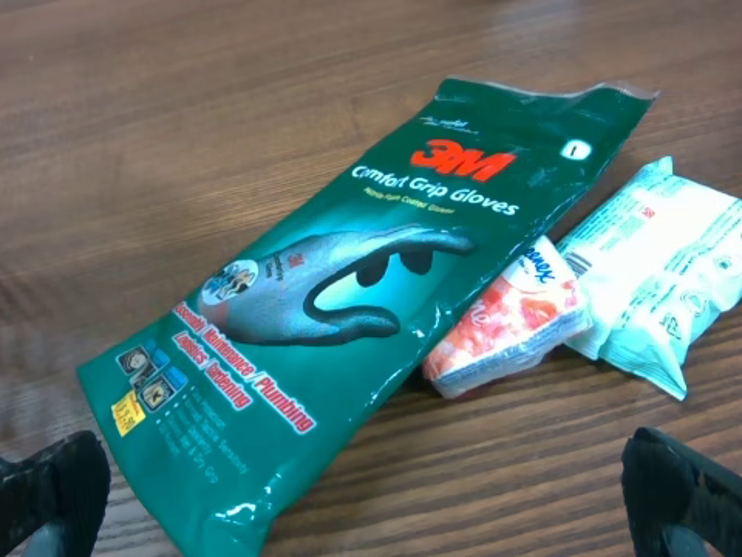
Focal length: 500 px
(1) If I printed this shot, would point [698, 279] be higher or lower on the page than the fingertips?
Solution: higher
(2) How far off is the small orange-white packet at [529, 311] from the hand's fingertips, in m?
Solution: 0.126 meters
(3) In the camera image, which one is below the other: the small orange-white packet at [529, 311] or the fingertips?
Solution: the fingertips
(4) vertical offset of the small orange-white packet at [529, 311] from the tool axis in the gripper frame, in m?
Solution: down 0.028 meters
